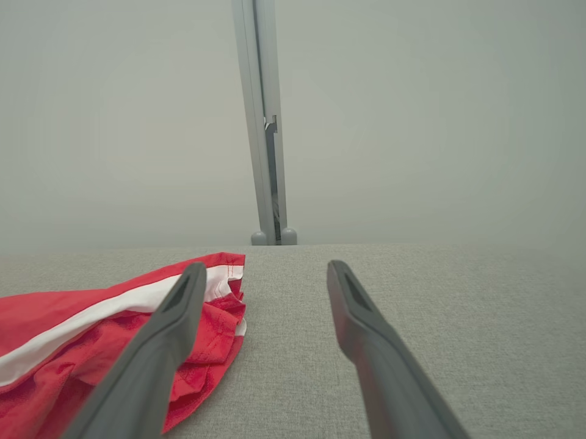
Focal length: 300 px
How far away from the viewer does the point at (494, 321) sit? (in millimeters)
292 millimetres

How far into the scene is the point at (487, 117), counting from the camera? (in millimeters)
627 millimetres

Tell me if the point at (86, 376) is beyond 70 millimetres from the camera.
yes

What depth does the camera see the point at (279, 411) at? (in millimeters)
205 millimetres

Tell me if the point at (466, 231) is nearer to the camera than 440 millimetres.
no

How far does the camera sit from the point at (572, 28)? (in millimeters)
559 millimetres

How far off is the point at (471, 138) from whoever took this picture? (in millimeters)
644 millimetres

